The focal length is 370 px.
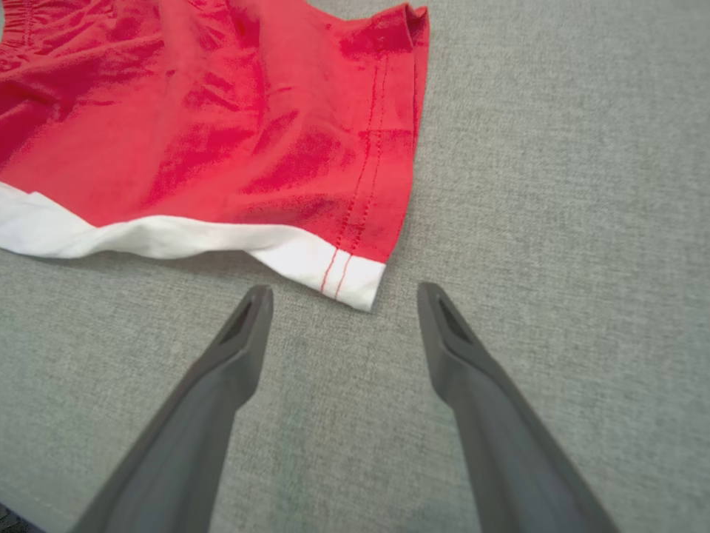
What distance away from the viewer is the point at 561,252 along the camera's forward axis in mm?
121

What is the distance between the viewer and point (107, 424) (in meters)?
0.121

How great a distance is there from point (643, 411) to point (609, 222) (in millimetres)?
58

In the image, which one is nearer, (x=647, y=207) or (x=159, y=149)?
(x=647, y=207)

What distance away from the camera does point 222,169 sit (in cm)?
14.8

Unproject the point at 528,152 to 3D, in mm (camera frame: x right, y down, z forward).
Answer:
(63, -42, 138)

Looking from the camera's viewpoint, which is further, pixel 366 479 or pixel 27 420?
pixel 27 420

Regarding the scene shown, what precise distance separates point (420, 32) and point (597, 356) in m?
0.150

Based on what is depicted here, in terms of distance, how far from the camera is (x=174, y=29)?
0.527 ft

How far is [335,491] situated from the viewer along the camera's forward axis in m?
0.104

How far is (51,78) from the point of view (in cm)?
16.7

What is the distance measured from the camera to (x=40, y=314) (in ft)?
0.459

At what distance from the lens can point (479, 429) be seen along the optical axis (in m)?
0.068

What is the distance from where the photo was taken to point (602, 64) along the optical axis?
15.5cm

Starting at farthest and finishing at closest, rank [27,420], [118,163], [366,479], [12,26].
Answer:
[12,26] > [118,163] > [27,420] > [366,479]

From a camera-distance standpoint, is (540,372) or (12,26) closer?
(540,372)

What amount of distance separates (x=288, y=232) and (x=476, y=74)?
11.0 cm

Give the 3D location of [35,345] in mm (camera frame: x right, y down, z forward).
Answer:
(-128, 32, 136)

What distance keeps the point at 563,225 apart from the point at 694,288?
0.039m

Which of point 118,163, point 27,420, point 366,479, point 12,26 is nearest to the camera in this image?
point 366,479

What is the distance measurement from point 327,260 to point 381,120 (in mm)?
67

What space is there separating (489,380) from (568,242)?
0.072 meters

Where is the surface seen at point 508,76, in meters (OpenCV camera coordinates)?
(0.064, -0.080, 0.156)
